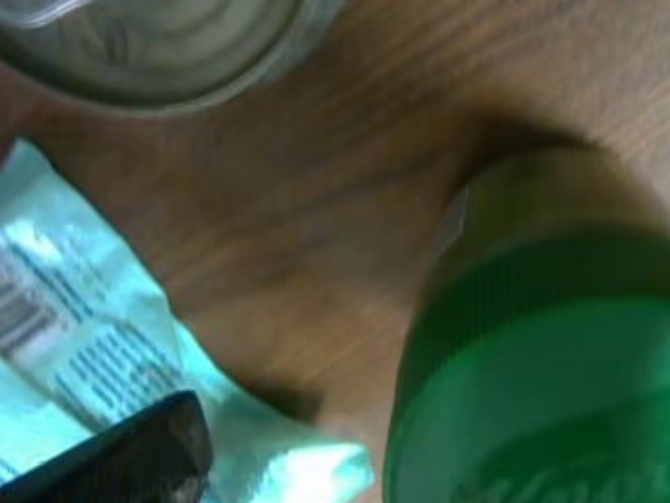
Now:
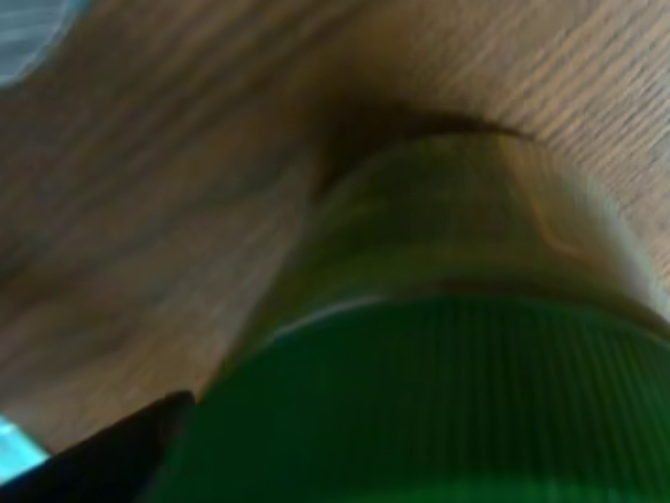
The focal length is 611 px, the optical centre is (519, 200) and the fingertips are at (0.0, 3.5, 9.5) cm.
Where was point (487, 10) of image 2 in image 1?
[598, 64]
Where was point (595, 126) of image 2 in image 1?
[664, 154]
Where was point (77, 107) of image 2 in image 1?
[299, 101]
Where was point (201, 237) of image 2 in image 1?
[364, 204]
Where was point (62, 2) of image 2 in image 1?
[320, 30]
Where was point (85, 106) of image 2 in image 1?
[305, 100]
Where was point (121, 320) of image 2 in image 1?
[289, 259]
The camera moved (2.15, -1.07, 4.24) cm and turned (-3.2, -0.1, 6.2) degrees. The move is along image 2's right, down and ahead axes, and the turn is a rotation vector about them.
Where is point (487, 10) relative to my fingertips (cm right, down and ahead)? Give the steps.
Match in image 1: (598, 64)
Lens distortion: small
Without the rotation = (598, 64) rotated by (3.2, 0.1, -6.2) degrees = (583, 20)
Parallax in x = 583 - 487 = 96 px
Pixels from centre = 583 - 519 = 64 px
Depth = (focal length * move right - pixels from centre * move ahead) / parallax = (611 * 2.15 - 64 * 4.24) / 96 = (1313.65 - 271.36) / 96 = 1042.29 / 96 = 10.9 cm
Right of the camera = (x - centre x) * depth / focal length = (487 - 519) * 10.9 / 611 = -0.6 cm
Down from the camera = (y - centre y) * depth / focal length = (10 - 200) * 10.9 / 611 = -3.4 cm
Offset = (right, down, depth) - fingertips = (-0.6, -3.4, 10.9) - (0.0, 3.5, 9.5) = (-0.6, -6.9, 1.4) cm
Between the fingers? no
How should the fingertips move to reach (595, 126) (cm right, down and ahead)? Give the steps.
Match in image 1: (664, 154)
Lens distortion: small
Without the rotation = (664, 154) rotated by (3.2, 0.1, -6.2) degrees = (658, 104)
Parallax in x = 658 - 595 = 63 px
Pixels from centre = 658 - 519 = 139 px
Depth = (focal length * move right - pixels from centre * move ahead) / parallax = (611 * 2.15 - 139 * 4.24) / 63 = (1313.65 - 589.36) / 63 = 724.29 / 63 = 11.5 cm
Right of the camera = (x - centre x) * depth / focal length = (595 - 519) * 11.5 / 611 = 1.4 cm
Down from the camera = (y - centre y) * depth / focal length = (126 - 200) * 11.5 / 611 = -1.4 cm
Offset = (right, down, depth) - fingertips = (1.4, -1.4, 11.5) - (0.0, 3.5, 9.5) = (1.4, -4.9, 2.0) cm
Between the fingers? no
